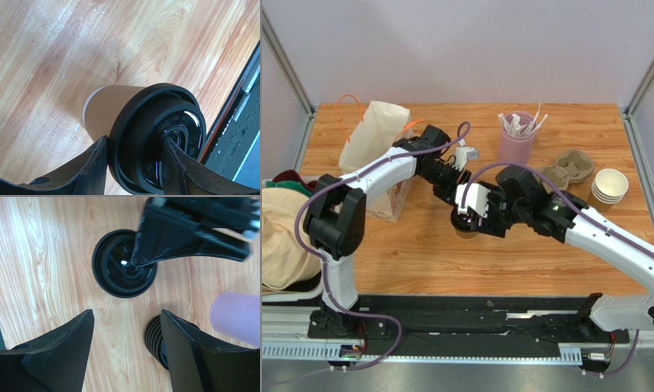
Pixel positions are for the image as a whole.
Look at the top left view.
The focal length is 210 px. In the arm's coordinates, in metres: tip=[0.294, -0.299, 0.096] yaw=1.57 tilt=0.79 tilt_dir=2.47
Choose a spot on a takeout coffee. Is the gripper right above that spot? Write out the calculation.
Takeout coffee: at (108, 107)
Where the gripper would land: (134, 143)
Error right in the picture: about -0.009 m
Error up in the picture: about 0.023 m
Picture right, in the arm's axes = (cos(yaw), sin(yaw)) = (cos(1.57), sin(1.57)) = (0.001, 1.000)
Picture up, in the arm's axes = (-sin(yaw), cos(yaw)) = (-1.000, 0.001)
Move = error right * picture right + error up * picture up = -0.009 * (0.001, 1.000) + 0.023 * (-1.000, 0.001) = (-0.023, -0.009) m
Goal = tip + move = (0.294, -0.299) + (-0.023, -0.009) = (0.271, -0.308) m
Distance to move = sqrt((-0.023)^2 + (-0.009)^2) = 0.025 m
Lined up (within 0.02 m)? 0.025 >= 0.02, so no
